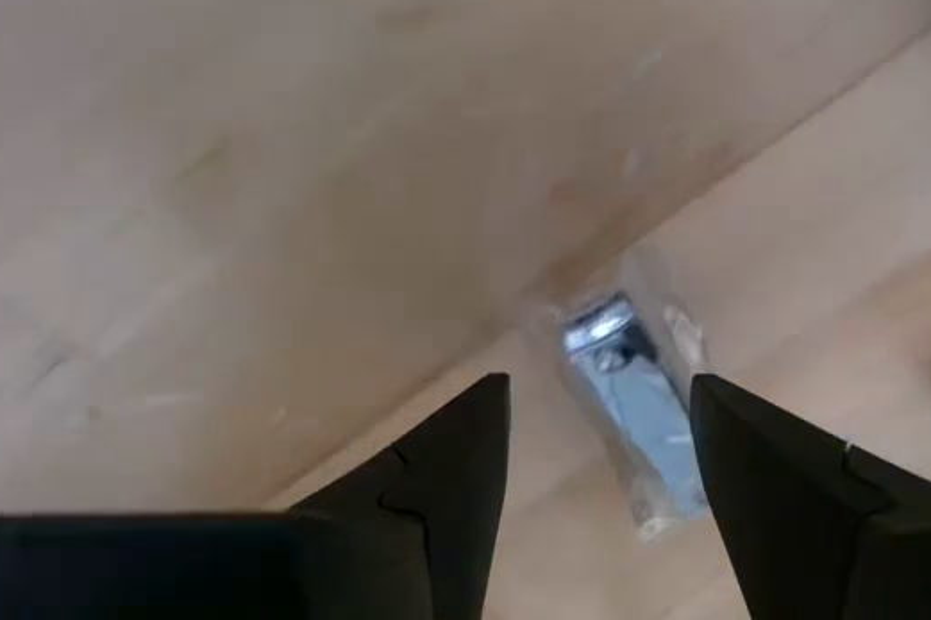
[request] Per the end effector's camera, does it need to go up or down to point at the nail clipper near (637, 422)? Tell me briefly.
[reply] I'd say down.
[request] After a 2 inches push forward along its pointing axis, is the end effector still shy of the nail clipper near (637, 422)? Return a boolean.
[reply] false
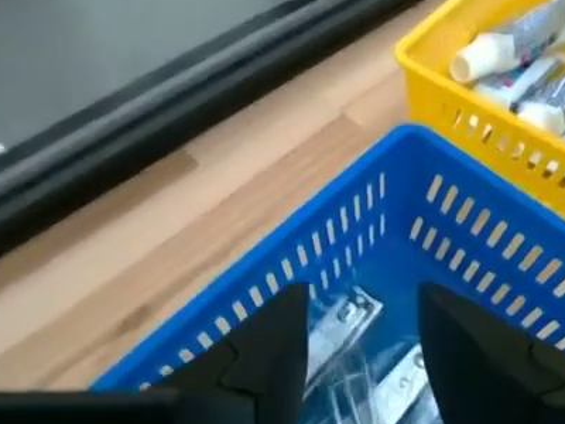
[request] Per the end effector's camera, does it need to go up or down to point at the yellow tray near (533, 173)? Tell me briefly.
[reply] I'd say up.
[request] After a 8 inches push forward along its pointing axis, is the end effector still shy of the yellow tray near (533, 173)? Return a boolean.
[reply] false
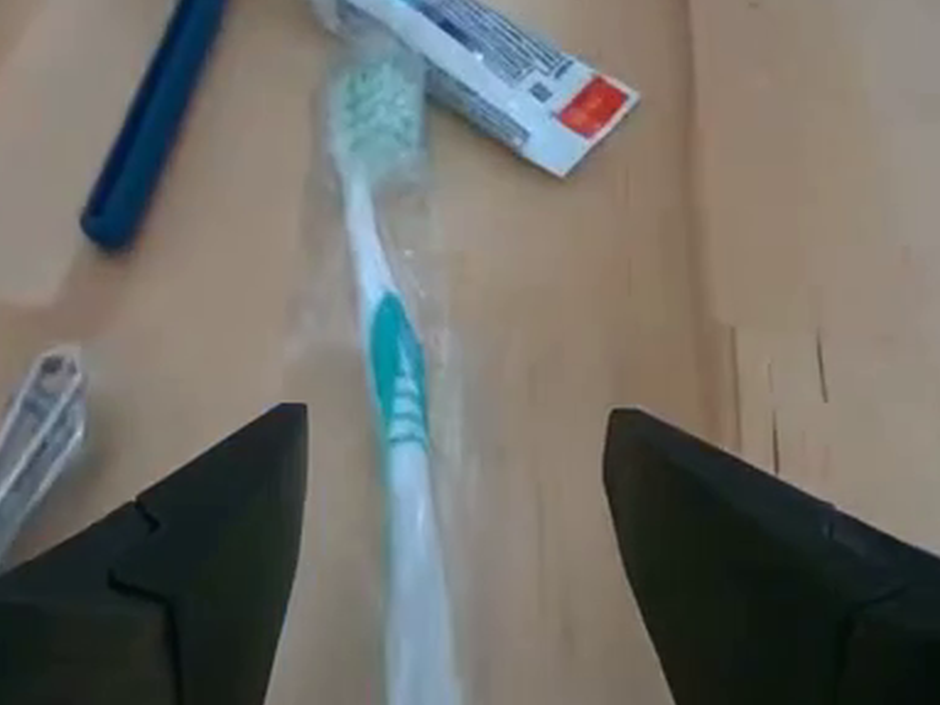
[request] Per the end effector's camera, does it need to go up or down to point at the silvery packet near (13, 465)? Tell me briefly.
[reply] I'd say down.
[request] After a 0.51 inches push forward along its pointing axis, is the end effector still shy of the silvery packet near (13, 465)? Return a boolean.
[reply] true
